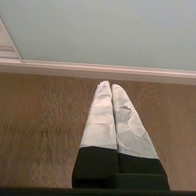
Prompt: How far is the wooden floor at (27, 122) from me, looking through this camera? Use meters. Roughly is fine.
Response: 0.72m

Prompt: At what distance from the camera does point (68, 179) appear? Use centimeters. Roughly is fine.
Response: 62cm

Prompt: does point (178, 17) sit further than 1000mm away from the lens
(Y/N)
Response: N

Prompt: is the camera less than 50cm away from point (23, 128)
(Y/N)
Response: N

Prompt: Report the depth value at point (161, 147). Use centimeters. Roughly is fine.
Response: 74cm

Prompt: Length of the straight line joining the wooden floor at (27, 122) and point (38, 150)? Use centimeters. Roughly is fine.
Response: 12cm

